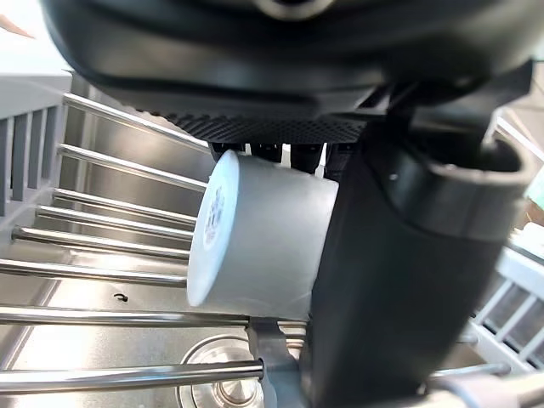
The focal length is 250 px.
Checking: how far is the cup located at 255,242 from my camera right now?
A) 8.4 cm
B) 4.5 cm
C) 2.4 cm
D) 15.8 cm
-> A) 8.4 cm
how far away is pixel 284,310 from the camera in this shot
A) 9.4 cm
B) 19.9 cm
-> A) 9.4 cm
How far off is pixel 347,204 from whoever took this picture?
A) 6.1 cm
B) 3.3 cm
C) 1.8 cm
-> A) 6.1 cm
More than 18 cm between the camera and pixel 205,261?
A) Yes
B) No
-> B) No
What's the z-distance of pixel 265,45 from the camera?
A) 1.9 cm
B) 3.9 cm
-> B) 3.9 cm
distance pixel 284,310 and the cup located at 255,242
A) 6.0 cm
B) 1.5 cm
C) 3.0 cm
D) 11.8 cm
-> C) 3.0 cm
